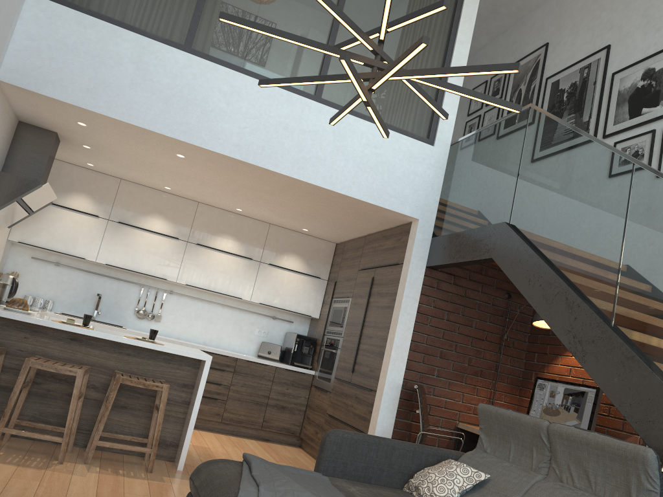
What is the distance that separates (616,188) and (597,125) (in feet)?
7.52

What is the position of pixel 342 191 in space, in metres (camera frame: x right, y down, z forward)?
(0.09, -0.48, 4.88)

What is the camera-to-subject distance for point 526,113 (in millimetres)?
4373

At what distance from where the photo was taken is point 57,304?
6.22 metres

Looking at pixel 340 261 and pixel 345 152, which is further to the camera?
pixel 340 261

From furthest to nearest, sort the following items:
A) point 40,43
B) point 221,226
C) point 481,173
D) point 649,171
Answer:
1. point 221,226
2. point 481,173
3. point 40,43
4. point 649,171

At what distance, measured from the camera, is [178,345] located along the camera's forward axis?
486 centimetres

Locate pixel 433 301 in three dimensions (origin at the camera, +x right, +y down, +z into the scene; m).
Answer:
(0.91, 0.47, 5.10)

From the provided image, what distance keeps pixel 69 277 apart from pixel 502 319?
457cm

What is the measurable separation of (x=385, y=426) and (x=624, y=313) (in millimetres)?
2399

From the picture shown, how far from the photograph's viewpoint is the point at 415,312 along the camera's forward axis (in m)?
5.02

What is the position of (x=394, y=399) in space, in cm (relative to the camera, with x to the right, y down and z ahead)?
(54, 128, 487)

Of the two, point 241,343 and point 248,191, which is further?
point 241,343

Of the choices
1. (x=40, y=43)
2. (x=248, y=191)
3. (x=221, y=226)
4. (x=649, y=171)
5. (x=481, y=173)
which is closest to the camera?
(x=649, y=171)

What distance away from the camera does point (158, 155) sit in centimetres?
503

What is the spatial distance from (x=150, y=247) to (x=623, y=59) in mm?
5067

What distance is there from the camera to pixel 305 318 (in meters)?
7.16

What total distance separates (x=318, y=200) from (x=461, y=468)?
2.78 metres

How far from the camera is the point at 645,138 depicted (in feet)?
15.5

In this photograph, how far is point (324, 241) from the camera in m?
7.01

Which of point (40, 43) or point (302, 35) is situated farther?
point (302, 35)

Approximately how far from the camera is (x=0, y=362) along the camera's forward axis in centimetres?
402

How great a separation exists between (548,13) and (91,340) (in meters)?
5.94
